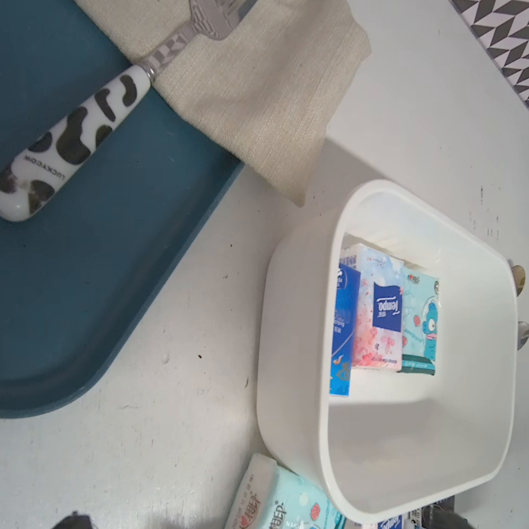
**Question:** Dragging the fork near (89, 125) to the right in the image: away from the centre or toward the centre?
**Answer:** Toward the centre.

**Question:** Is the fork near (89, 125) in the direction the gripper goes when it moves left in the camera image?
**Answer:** Yes.

